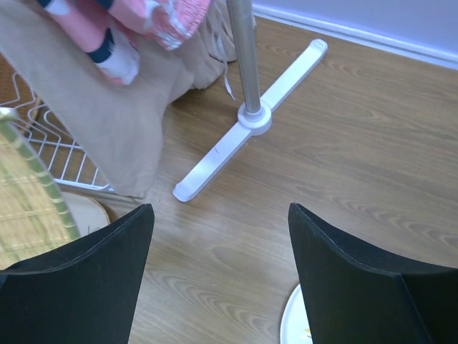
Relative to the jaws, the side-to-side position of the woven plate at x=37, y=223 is 16.5 centimeters to the left.
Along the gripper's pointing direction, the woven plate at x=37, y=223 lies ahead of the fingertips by 4.5 centimeters.
